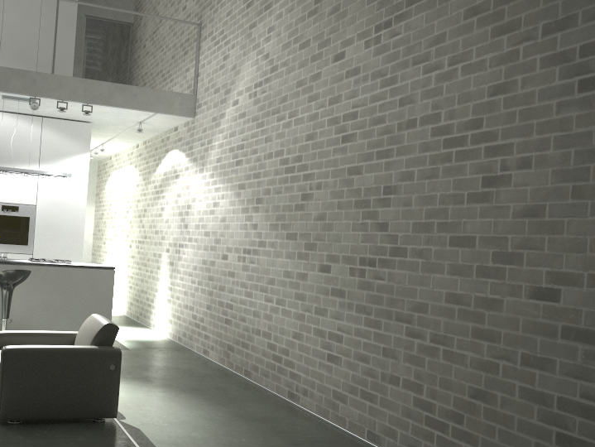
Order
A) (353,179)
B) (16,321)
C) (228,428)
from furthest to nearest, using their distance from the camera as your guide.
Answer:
(16,321) > (353,179) > (228,428)

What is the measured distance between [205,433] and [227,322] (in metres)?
2.89

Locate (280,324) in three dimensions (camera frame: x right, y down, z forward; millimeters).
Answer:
(-162, 929, 6763)

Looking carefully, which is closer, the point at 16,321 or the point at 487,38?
the point at 487,38

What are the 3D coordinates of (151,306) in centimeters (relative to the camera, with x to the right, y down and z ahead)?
(-223, 127, 1106)

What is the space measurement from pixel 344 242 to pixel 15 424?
9.07 feet

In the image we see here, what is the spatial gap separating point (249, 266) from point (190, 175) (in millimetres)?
2555

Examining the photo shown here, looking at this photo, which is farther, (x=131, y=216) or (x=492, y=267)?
(x=131, y=216)

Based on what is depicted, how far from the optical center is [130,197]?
1293cm

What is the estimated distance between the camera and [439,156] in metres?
4.77

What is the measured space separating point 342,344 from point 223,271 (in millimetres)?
2833

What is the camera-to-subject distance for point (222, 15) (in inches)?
353

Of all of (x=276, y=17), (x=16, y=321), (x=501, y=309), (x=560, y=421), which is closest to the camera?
(x=560, y=421)

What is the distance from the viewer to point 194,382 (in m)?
7.03

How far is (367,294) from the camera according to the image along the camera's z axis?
213 inches

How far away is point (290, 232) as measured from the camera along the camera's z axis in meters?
6.71

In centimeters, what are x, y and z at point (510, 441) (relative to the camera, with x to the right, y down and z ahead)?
(114, 117, 399)

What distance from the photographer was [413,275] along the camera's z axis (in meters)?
4.92

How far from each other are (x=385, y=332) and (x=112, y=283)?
4.63 m

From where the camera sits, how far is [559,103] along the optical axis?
152 inches

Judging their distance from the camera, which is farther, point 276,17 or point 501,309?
point 276,17

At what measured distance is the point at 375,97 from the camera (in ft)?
18.2

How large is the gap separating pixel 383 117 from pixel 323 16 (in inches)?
59.1
